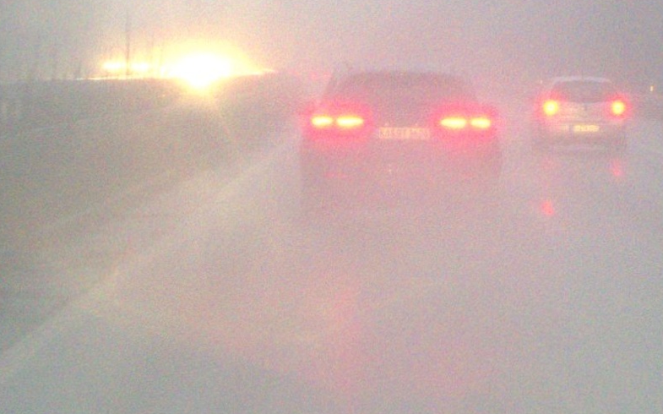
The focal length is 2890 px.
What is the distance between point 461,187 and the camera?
25269 millimetres

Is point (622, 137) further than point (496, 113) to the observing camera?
Yes

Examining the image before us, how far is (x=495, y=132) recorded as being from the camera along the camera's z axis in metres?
25.3

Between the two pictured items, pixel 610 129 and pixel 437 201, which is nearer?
pixel 437 201

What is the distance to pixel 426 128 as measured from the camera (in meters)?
25.3

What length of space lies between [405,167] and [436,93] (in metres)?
0.70

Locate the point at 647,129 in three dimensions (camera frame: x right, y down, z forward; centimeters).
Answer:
(569, -139, 5201)

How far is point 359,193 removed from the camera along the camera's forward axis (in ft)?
82.8

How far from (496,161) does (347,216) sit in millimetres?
1381

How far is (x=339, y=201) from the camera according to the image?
25.3 metres

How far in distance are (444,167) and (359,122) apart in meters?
0.85

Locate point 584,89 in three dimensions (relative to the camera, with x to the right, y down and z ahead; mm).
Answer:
(4581, -2106, 52222)

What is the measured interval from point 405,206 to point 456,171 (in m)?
0.53

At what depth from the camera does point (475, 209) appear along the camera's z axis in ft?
82.8

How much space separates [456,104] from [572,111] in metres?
27.0

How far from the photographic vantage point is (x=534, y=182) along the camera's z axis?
25504 mm

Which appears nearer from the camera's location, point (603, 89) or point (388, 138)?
point (388, 138)

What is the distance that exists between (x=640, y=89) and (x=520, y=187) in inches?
1065

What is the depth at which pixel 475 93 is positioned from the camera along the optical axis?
25.3 m

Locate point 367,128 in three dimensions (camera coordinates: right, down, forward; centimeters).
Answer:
(32, -68, 2538)

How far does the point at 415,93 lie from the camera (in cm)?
2541
